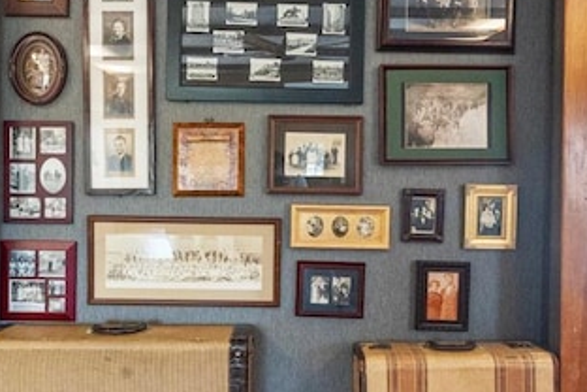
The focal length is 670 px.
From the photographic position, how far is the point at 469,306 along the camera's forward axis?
201cm

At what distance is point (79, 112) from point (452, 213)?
3.75 ft

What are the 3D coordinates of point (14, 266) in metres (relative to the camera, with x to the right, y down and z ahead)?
(-0.83, 0.21, 1.99)

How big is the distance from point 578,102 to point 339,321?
0.91 m

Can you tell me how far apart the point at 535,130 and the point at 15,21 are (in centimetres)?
157

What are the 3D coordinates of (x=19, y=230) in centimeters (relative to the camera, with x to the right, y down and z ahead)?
(-81, 10, 200)

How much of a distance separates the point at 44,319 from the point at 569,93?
1643mm

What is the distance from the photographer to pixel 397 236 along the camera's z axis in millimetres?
1996

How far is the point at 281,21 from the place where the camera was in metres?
1.97

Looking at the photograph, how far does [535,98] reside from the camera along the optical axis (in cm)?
200

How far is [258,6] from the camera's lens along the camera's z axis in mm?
1972

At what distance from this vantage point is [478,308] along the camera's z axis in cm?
202

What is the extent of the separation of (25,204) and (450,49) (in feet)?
4.38

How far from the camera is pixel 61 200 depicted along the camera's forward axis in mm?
1983

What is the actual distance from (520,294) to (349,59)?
2.84 ft

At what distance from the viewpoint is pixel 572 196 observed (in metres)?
1.86

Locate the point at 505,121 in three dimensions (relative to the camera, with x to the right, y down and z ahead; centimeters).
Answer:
(62, -22, 199)

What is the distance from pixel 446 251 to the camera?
1998 millimetres
